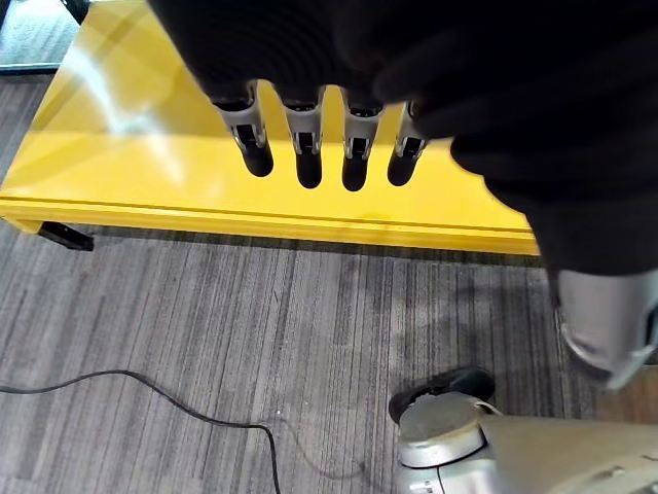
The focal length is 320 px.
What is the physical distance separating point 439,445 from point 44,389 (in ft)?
2.388

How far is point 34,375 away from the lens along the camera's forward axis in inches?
24.52

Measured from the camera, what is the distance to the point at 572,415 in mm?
523

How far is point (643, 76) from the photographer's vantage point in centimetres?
4.2

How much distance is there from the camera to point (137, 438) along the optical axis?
1.891 ft

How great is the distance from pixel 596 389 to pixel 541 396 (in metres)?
0.088

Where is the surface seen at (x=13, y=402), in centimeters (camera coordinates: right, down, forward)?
(-61.7, 26.3, 60.9)

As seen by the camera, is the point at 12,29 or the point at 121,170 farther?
the point at 12,29

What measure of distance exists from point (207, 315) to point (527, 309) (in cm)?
60.2

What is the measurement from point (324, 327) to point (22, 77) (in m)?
1.129

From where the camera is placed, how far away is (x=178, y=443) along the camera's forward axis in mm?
571

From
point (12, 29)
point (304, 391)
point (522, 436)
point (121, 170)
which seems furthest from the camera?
point (12, 29)

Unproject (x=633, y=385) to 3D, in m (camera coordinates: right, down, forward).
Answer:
(0.460, 0.185, 0.493)

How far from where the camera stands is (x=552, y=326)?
1.851 ft

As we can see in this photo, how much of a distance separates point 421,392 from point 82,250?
2.458 ft

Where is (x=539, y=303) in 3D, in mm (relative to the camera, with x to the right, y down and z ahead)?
(365, 67, 578)

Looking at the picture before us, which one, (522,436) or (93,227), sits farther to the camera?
(93,227)

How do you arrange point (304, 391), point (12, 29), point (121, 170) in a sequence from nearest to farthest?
point (121, 170) → point (304, 391) → point (12, 29)

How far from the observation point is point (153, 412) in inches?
23.17

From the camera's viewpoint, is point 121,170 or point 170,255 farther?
point 170,255

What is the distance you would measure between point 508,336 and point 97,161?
0.712m

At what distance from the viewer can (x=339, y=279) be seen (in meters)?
0.633

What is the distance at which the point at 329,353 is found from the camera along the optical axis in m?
0.596
